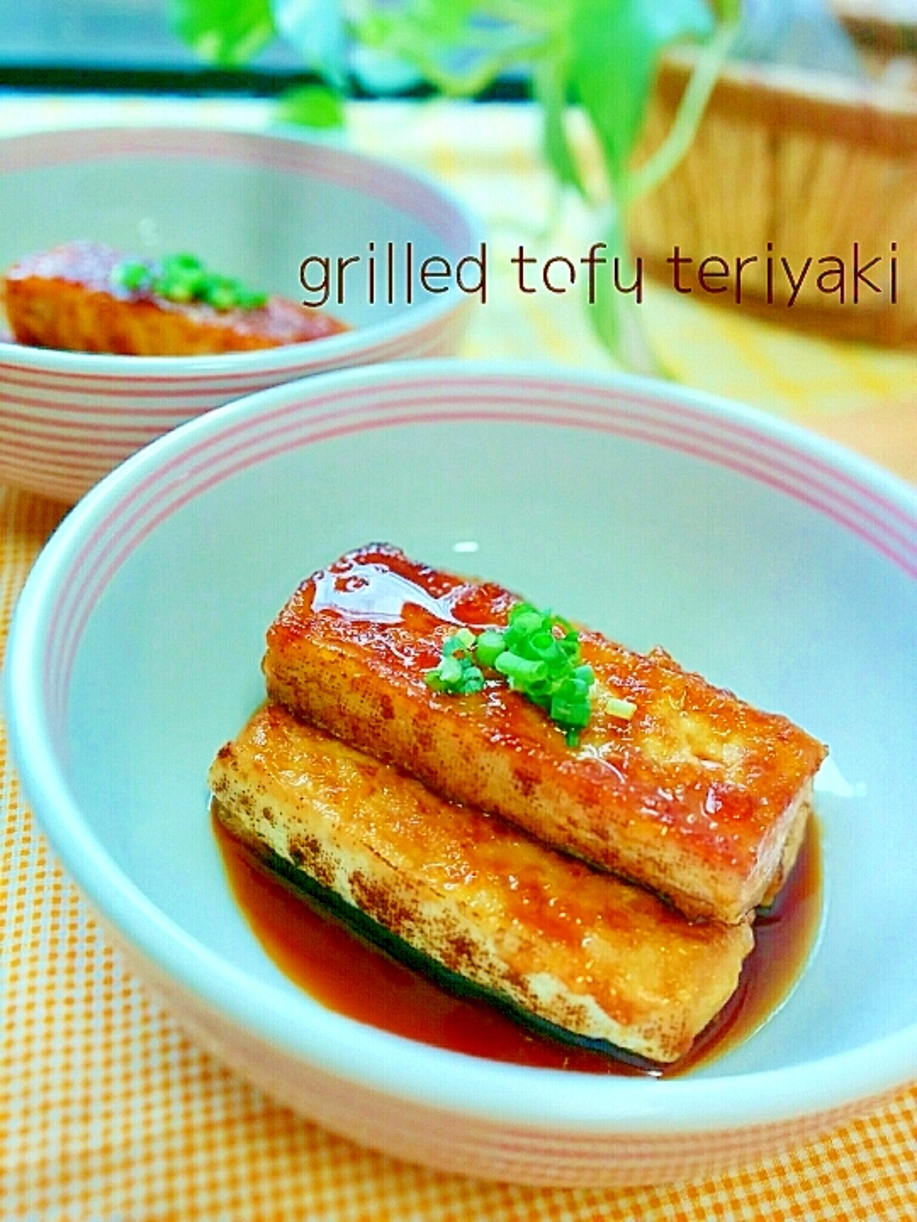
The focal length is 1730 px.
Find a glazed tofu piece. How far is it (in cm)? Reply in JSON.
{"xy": [518, 764], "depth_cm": 24.9}
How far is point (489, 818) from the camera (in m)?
0.26
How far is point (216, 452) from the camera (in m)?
0.29
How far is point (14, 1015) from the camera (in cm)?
24.0
